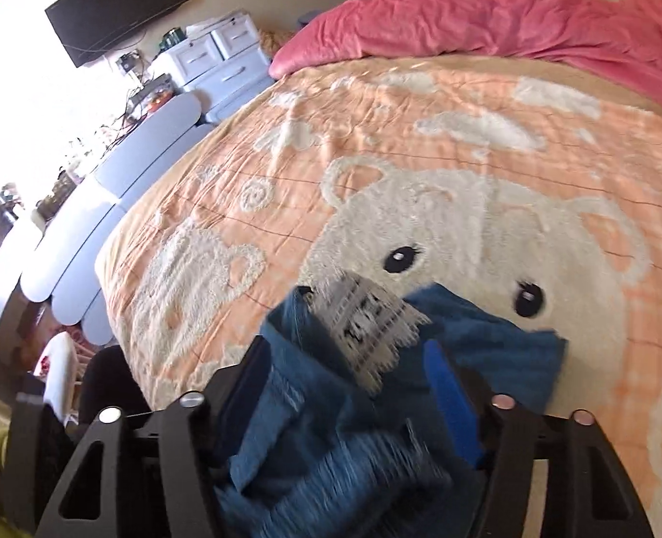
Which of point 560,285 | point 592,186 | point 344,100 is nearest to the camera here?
point 560,285

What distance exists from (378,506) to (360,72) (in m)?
0.738

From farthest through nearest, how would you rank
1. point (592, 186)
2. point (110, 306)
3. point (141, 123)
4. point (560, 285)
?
point (141, 123), point (110, 306), point (592, 186), point (560, 285)

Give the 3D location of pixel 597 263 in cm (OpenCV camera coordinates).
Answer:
(22.4, -0.5, 17.6)

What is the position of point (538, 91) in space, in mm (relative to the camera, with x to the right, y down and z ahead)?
(316, -277, 314)

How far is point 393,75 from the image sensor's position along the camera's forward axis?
503mm

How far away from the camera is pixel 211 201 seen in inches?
17.60

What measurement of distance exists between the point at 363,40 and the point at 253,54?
1030 millimetres

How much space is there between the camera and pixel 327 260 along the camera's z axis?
0.285m

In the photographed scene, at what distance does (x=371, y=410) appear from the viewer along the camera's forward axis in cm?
13.7

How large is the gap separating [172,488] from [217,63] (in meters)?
1.675

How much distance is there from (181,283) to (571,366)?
40.7 cm

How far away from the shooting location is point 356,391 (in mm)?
143

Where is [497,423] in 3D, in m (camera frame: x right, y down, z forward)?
(0.044, 0.041, 0.063)

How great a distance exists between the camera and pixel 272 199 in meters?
0.384

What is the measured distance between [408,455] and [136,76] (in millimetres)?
1834

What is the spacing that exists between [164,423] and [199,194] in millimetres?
489

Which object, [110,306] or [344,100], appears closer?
[110,306]

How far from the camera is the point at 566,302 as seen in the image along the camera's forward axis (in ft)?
0.576

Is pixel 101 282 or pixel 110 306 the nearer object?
pixel 110 306

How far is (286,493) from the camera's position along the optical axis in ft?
0.400

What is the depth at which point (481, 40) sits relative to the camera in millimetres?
469
